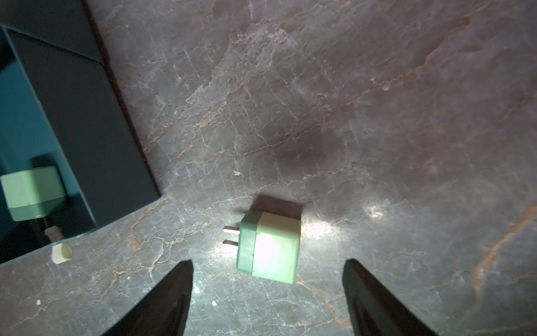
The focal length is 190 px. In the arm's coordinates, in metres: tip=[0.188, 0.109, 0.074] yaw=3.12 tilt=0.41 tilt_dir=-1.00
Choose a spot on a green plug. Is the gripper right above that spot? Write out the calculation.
Green plug: pixel (269, 233)
Going straight down, the gripper lands at: (280, 233)
Gap right in the image ≈ -0.007 m
Gap up in the image ≈ -0.001 m
Image right, in the arm's axes = (cos(yaw), sin(yaw)) = (cos(3.12), sin(3.12)) = (-1.000, 0.022)
Image up, in the arm's axes = (-sin(yaw), cos(yaw)) = (-0.022, -1.000)
Move = gap right · image right + gap up · image up = -0.007 · (-1.000, 0.022) + (-0.001) · (-0.022, -1.000) = (0.007, 0.001) m
Goal = tip + move = (0.188, 0.109) + (0.007, 0.001) = (0.195, 0.110) m
Distance to move = √(0.007² + 0.001²) = 0.007 m
Lined up (within 0.02 m)? 0.007 < 0.02, so yes
